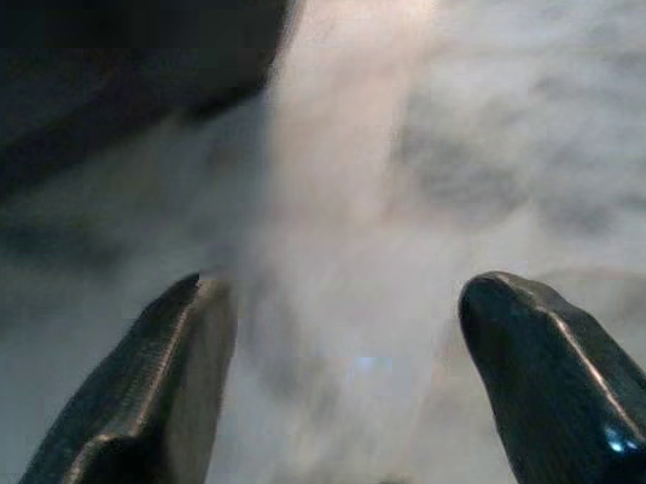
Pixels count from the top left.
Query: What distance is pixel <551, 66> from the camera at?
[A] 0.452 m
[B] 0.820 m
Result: B
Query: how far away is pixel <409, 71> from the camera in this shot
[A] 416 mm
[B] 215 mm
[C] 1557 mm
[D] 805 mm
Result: D
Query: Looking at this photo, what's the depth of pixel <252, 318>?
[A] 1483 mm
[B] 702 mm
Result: B
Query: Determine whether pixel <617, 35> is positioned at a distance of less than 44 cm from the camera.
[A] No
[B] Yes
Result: A
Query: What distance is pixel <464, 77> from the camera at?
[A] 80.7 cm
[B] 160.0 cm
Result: A
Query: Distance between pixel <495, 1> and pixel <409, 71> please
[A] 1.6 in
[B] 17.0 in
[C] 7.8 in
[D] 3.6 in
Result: C
